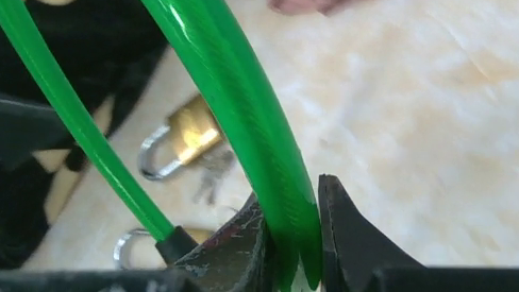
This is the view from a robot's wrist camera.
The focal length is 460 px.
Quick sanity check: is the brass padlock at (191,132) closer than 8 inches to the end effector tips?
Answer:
No.
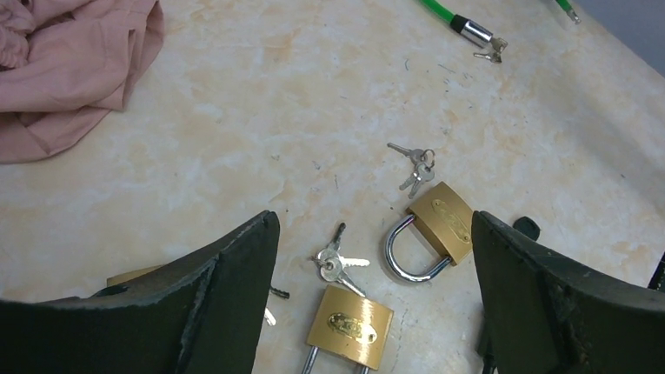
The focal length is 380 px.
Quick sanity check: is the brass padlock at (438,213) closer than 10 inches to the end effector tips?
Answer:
Yes.
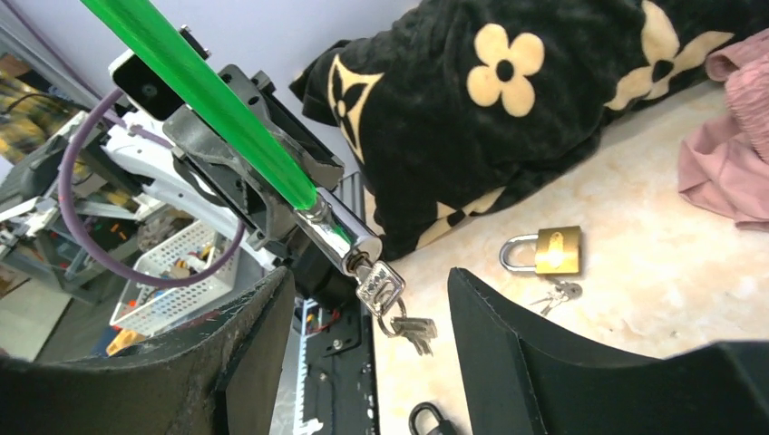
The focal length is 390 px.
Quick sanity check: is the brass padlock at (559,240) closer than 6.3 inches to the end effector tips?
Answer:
No.
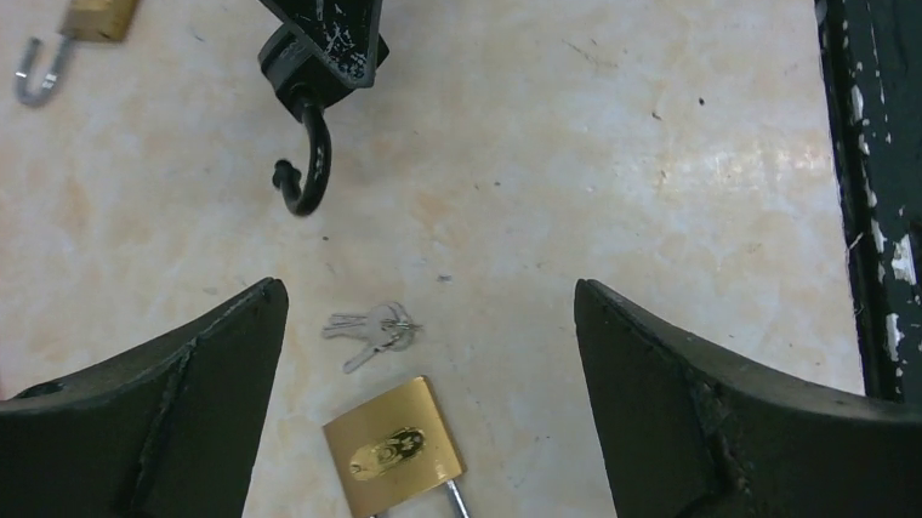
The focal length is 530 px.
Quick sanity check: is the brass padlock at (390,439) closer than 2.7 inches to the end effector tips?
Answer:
No.
